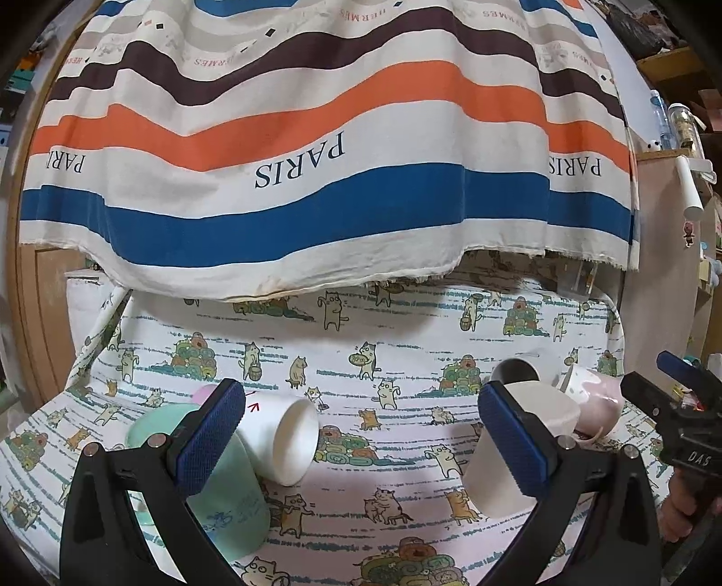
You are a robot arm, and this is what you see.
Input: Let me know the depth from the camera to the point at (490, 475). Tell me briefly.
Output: That's 0.166 m.
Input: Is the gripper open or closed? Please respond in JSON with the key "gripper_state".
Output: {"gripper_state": "open"}
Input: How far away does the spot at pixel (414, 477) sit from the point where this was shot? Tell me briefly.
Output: Estimated at 0.216 m.
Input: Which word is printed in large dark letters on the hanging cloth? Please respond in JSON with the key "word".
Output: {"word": "PARIS"}
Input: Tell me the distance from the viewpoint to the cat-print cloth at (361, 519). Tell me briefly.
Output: 0.167 m.
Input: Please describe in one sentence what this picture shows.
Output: An open gripper with blue pads faces several cups resting on a cloth printed with cartoon animals, while a striped cloth bearing lettering hangs behind them.
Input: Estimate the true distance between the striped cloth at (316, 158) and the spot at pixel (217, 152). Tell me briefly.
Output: Approximately 0.141 m.
